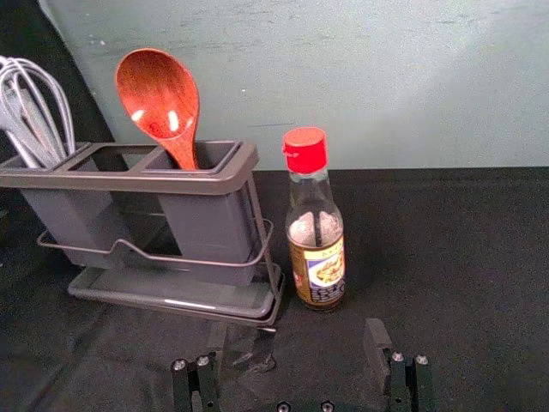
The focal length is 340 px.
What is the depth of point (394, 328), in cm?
29.2
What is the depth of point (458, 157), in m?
0.77
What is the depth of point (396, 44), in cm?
66.1
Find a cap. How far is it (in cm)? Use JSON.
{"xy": [304, 143], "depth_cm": 22.3}
